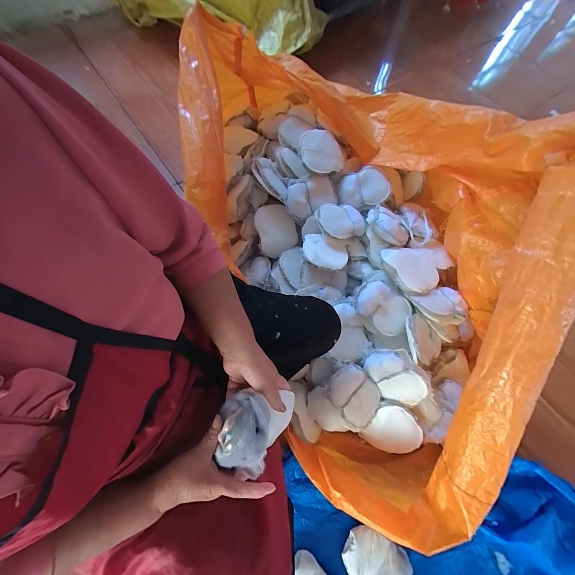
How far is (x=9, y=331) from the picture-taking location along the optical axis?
0.516 feet

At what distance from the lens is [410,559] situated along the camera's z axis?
2.300 ft

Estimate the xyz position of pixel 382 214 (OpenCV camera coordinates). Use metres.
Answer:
(0.302, -0.231, 0.818)

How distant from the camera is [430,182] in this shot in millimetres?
927

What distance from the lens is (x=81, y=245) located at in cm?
19.4

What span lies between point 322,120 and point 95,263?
34.57 inches

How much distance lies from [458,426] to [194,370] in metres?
0.540

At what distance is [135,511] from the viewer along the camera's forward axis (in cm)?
31.9

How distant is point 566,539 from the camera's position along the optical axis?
0.731 meters

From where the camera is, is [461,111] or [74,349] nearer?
[74,349]

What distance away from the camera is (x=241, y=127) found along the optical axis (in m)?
0.961

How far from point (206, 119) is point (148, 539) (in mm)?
852

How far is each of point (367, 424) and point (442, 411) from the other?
8.80 inches

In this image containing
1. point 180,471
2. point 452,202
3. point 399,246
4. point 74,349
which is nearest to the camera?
point 74,349

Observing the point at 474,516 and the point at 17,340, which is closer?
the point at 17,340

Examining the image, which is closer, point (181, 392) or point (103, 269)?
point (103, 269)

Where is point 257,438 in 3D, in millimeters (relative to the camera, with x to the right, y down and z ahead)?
(-41, 204, 347)

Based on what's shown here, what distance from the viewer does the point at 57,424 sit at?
0.189 m

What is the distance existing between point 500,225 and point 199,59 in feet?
2.814

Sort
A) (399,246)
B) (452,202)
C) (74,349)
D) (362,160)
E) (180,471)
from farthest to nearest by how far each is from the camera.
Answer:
(362,160) → (399,246) → (452,202) → (180,471) → (74,349)

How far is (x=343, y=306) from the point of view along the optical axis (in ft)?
2.562

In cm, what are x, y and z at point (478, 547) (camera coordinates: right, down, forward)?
(52.7, 71.6, 70.8)

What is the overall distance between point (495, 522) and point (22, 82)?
1.200 m
